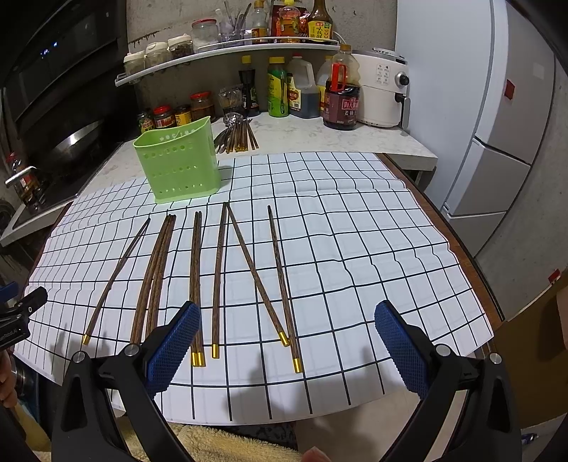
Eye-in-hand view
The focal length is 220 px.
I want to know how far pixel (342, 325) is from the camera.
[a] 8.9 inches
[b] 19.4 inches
a

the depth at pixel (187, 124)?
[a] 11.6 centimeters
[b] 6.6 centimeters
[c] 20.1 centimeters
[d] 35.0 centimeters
d

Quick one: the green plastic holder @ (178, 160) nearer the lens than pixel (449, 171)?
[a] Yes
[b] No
a

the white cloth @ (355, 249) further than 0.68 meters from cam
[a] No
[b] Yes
a

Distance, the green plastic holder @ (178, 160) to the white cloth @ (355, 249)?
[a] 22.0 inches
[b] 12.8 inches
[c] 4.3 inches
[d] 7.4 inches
b

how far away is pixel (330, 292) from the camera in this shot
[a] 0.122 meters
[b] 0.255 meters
b

